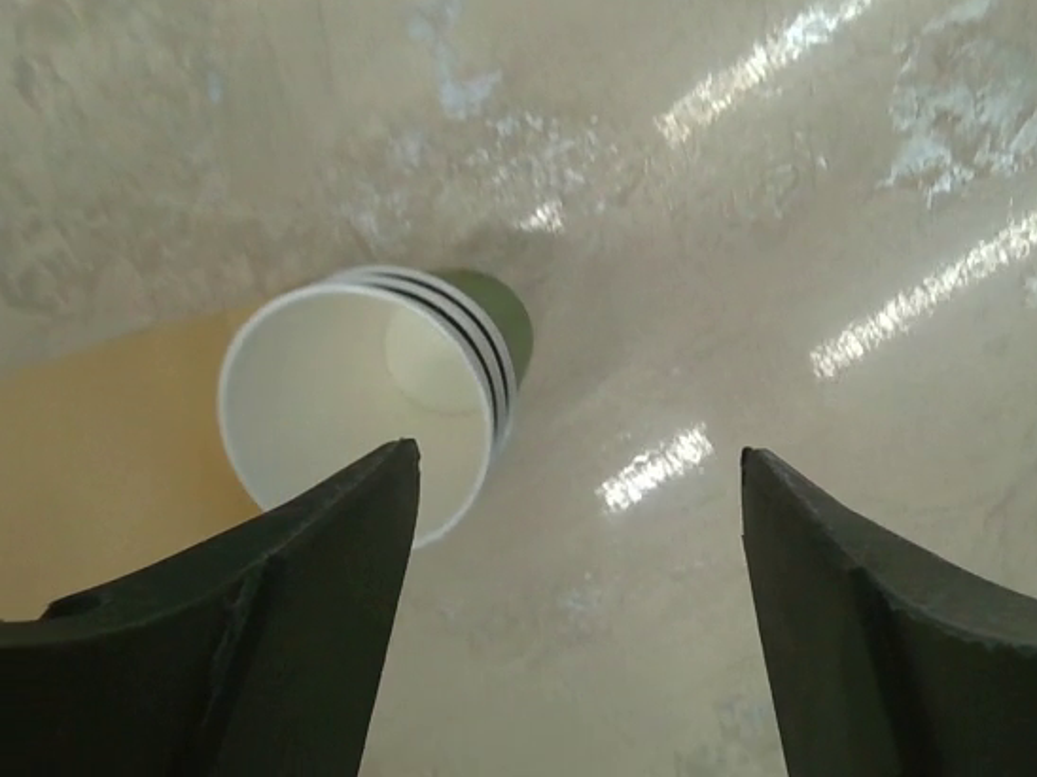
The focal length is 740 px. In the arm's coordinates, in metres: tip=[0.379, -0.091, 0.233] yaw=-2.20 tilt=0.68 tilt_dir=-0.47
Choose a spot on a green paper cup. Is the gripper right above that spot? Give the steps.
Green paper cup: pixel (309, 362)
Where the gripper would land: (649, 304)
Gap right in the picture ≈ -0.119 m
Gap up in the picture ≈ -0.010 m
Picture right, in the arm's axes = (cos(yaw), sin(yaw)) = (cos(-2.20), sin(-2.20)) = (-0.589, -0.808)
Picture up, in the arm's axes = (-sin(yaw), cos(yaw)) = (0.808, -0.589)
Move = gap right · picture right + gap up · picture up = -0.119 · (-0.589, -0.808) + (-0.010) · (0.808, -0.589) = (0.062, 0.102) m
Target = tip + move = (0.379, -0.091) + (0.062, 0.102) = (0.441, 0.011) m
Distance to move = √(0.062² + 0.102²) = 0.119 m
Lined up (within 0.02 m)? 0.119 ≥ 0.02, so no
